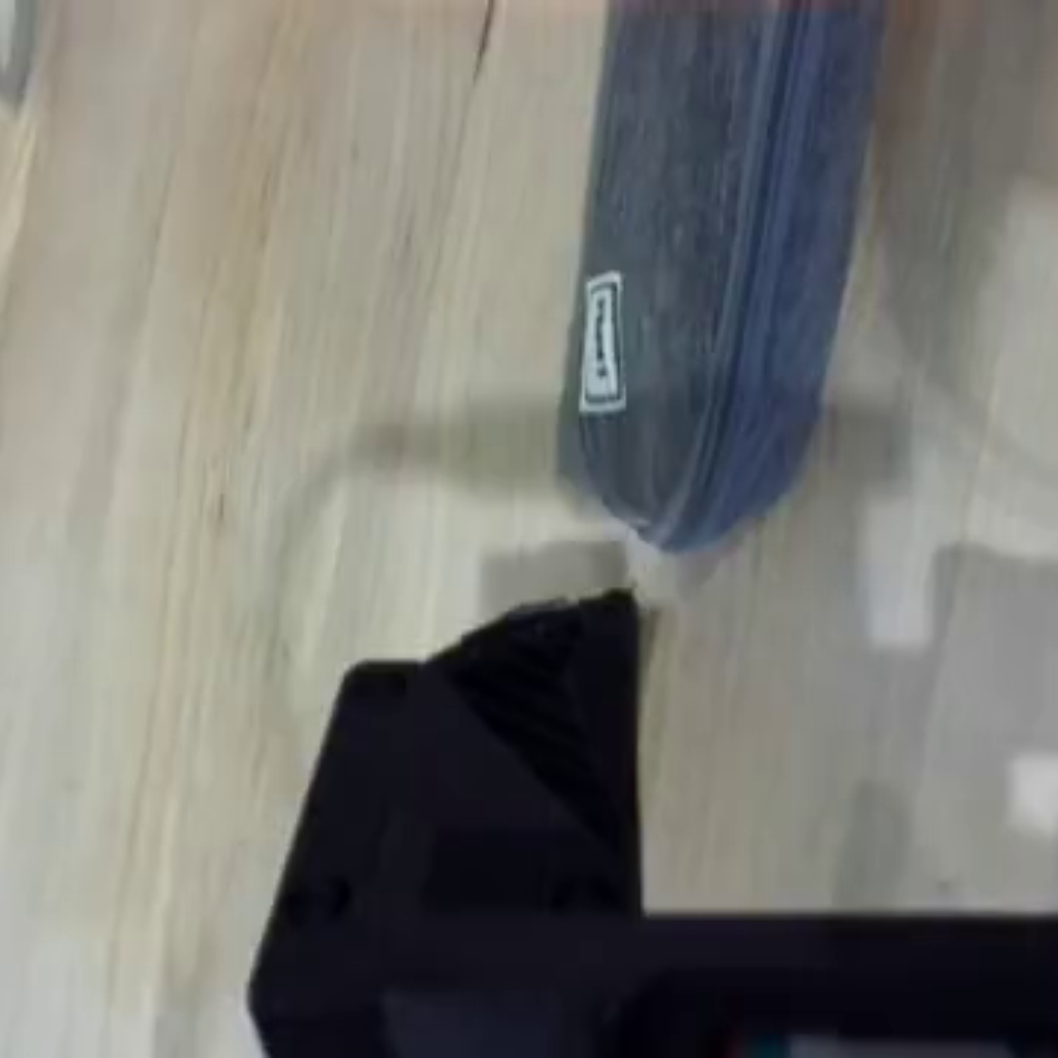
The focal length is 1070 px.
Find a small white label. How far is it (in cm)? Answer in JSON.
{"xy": [601, 395], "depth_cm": 29.5}
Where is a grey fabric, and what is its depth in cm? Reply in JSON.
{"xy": [739, 77], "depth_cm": 25.3}
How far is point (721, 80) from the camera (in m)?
0.257
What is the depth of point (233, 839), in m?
0.346
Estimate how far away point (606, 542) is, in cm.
34.3
